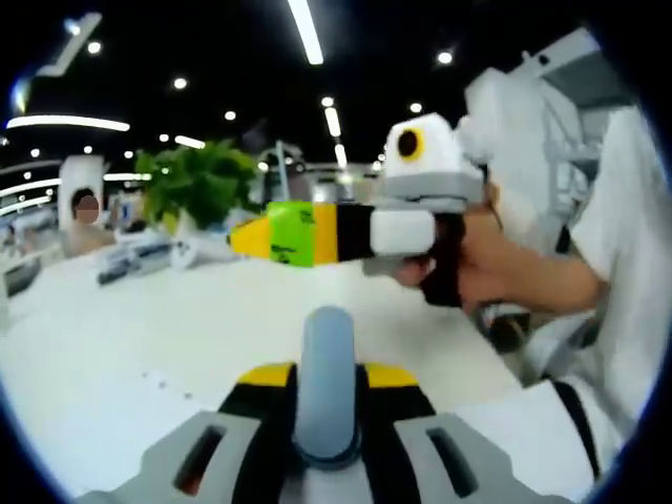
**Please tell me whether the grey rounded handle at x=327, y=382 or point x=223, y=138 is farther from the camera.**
Point x=223, y=138

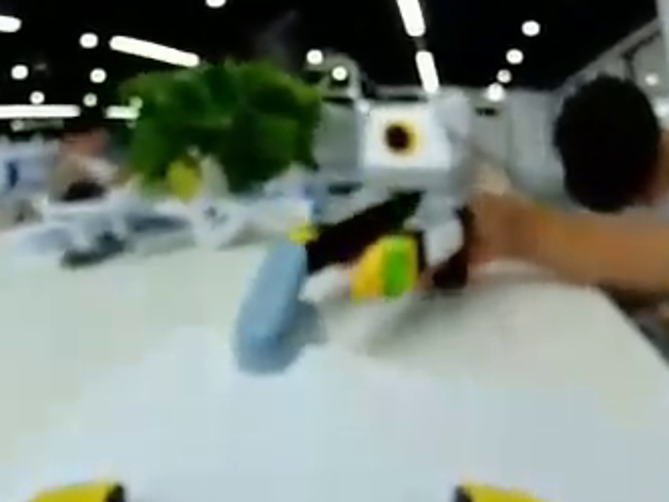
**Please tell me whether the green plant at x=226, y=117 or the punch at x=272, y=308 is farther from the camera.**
The green plant

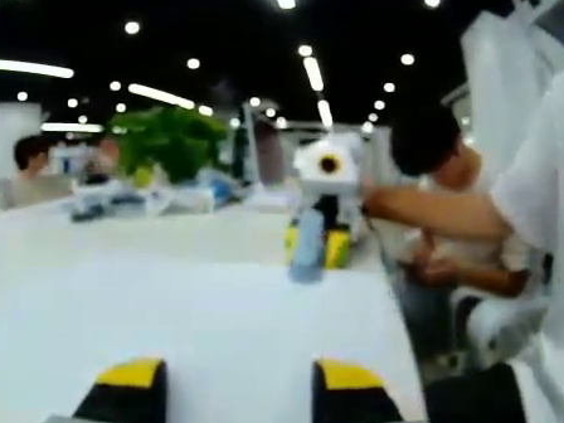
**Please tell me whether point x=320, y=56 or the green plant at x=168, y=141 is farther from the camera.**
Point x=320, y=56

